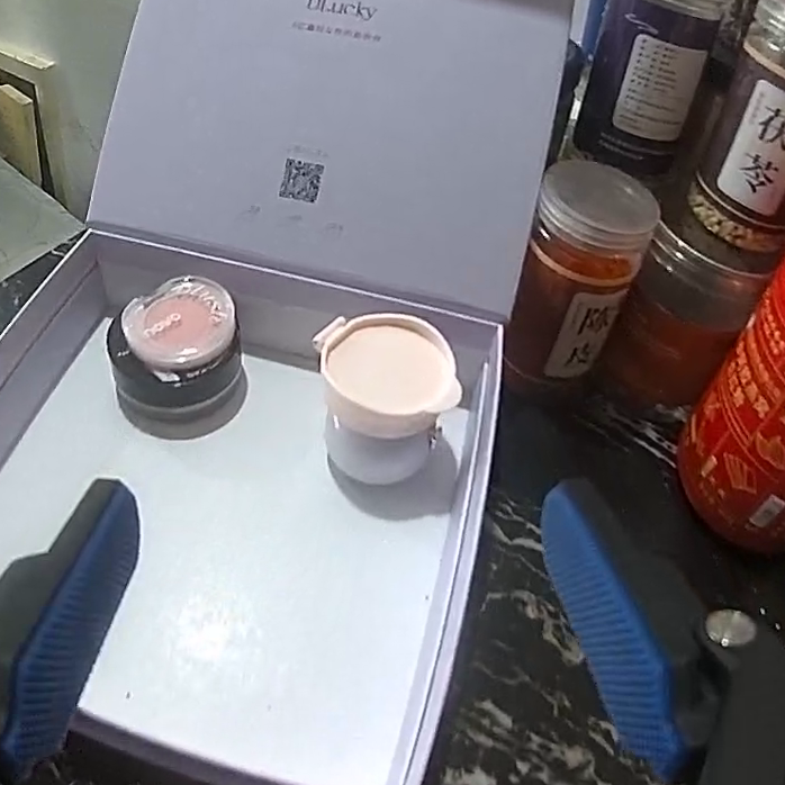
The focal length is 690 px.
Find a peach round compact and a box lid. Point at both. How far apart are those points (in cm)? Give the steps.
Peach round compact: pixel (173, 341), depth ≈ 31.5 cm
Box lid: pixel (335, 97), depth ≈ 32.1 cm
Offset in the image plane ≈ 13.8 cm
Depth offset = 32.1 − 31.5 = 0.6 cm
Distance = √(offset in the image plane² + depth offset²) = √(13.8² + 0.6²) = 13.8 cm
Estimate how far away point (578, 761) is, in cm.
22.3
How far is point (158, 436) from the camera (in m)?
0.32
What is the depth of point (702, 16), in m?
0.27
